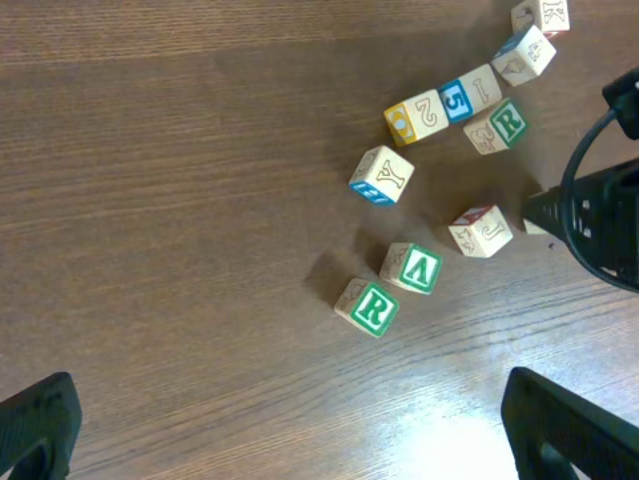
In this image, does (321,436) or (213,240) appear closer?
(213,240)

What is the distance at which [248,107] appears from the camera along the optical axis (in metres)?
0.311

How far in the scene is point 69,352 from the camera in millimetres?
273

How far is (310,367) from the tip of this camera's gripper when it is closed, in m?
0.240

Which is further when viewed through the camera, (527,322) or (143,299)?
(527,322)

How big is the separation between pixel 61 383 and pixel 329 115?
0.925 feet

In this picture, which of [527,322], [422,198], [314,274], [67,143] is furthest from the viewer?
[527,322]

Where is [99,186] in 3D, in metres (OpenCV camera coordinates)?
(-0.147, -0.036, 0.279)

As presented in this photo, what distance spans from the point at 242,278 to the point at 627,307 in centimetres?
37.4

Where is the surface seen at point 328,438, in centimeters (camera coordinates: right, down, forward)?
(0.6, 15.2, 33.2)

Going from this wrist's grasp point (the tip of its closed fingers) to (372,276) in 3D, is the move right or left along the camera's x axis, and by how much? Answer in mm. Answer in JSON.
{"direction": "right", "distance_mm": 47}

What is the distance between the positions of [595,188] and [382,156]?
0.144 m

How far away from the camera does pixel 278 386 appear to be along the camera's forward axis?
319 mm

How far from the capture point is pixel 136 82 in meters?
0.286

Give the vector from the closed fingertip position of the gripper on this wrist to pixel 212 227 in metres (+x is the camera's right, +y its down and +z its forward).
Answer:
(-0.069, -0.043, 0.208)

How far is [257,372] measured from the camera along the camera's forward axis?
31.4 cm

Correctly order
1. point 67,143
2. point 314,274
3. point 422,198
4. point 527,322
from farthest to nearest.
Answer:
point 527,322, point 422,198, point 314,274, point 67,143

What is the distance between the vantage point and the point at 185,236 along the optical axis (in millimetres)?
297

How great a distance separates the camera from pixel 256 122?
1.026ft

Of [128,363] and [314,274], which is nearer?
[128,363]

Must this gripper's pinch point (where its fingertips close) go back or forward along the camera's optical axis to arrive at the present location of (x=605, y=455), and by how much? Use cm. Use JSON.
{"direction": "back", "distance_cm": 2.7}

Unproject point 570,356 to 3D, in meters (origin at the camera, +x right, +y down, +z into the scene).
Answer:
(0.230, 0.107, 0.408)

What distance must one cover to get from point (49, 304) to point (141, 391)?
83 mm

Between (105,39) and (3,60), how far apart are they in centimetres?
6.4

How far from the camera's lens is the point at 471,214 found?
356 mm

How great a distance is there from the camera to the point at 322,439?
33.0 centimetres
